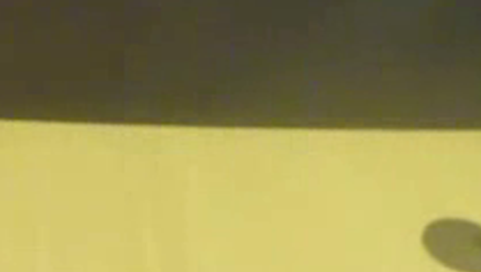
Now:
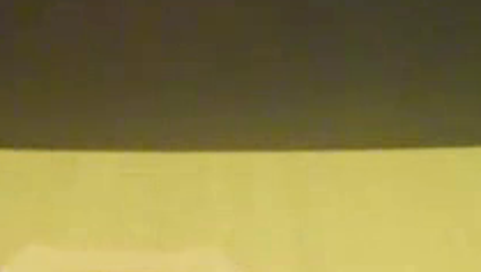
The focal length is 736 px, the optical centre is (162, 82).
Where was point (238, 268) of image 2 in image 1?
out of view
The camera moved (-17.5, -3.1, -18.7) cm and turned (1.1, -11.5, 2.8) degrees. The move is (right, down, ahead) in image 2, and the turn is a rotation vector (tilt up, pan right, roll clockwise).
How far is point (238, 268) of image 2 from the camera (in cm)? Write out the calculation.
Same point in image 1: out of view, so can't triangulate
Depth ≈ 52.5 cm
